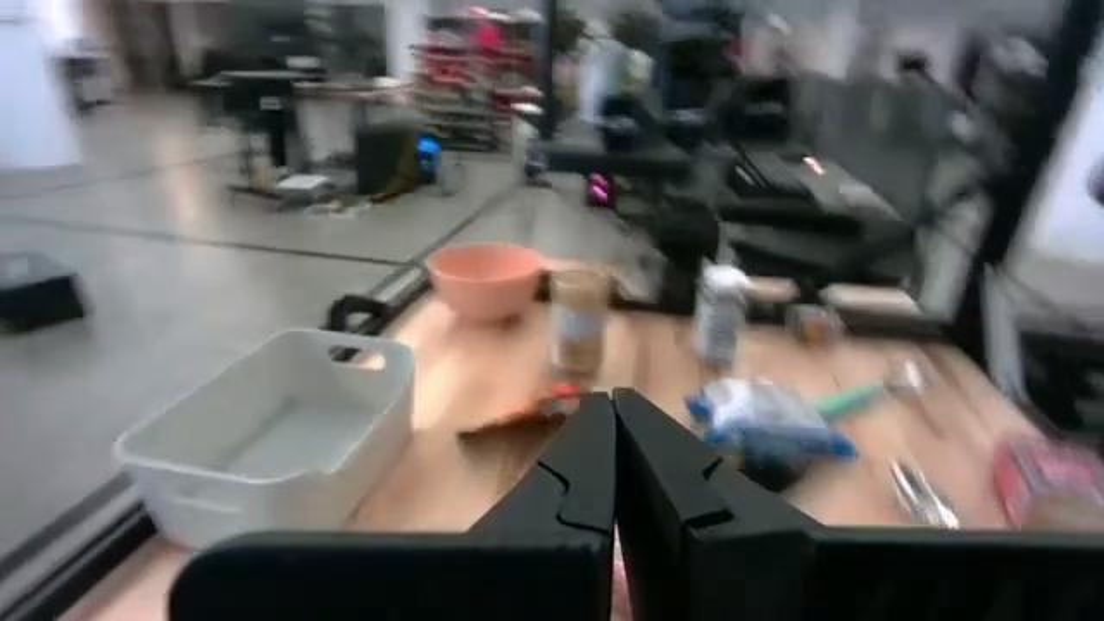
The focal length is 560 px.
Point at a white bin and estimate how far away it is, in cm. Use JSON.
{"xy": [263, 457], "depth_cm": 47.0}
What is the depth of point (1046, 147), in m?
0.606
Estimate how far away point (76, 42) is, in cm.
492.8
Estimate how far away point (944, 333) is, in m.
0.717
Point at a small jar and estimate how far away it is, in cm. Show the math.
Pixel: (580, 285)
Edge pixels: (576, 373), (582, 269)
Size in pixels = √((582 − 576)² + (373 − 269)²) = 104 px
True size ≈ 11.0 cm
Distance = focal length × true size ÷ size in pixels = 560 × 11.0 ÷ 104 = 59.2 cm
